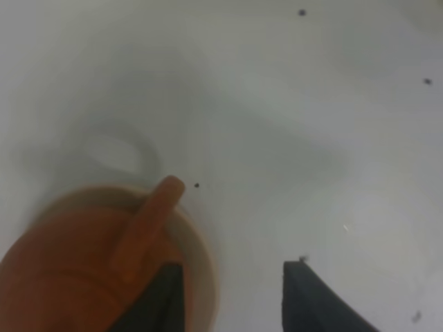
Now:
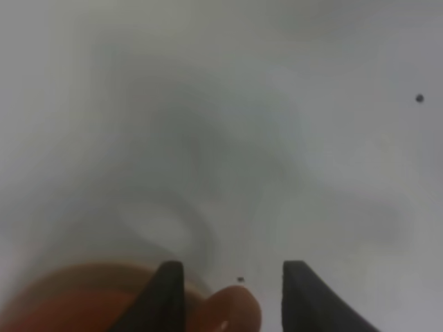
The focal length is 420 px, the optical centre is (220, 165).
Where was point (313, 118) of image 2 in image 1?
[230, 43]
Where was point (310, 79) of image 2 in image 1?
[220, 13]
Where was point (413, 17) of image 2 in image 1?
out of view
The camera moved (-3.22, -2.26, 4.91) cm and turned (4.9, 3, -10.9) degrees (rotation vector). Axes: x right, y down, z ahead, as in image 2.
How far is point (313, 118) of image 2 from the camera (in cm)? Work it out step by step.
Match in image 1: (230, 43)
Lens distortion: small
Without the rotation = (230, 43) rotated by (-4.9, -3, 10.9) degrees = (227, 83)
Disparity in x = 227 - 313 = -86 px
Pixels from centre = 227 - 220 = 7 px
Depth = (focal length · move right - pixels from centre · move ahead) / disparity = (420 · (-3.22) - 7 · 4.91) / (-86) = (-1352.4 - 34.37) / (-86) = -1386.77 / (-86) = 16.1 cm
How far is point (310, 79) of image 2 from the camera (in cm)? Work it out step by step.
Match in image 1: (220, 13)
Lens distortion: small
Without the rotation = (220, 13) rotated by (-4.9, -3, 10.9) degrees = (223, 53)
Disparity in x = 223 - 310 = -87 px
Pixels from centre = 223 - 220 = 3 px
Depth = (focal length · move right - pixels from centre · move ahead) / disparity = (420 · (-3.22) - 3 · 4.91) / (-87) = (-1352.4 - 14.73) / (-87) = -1367.13 / (-87) = 15.7 cm
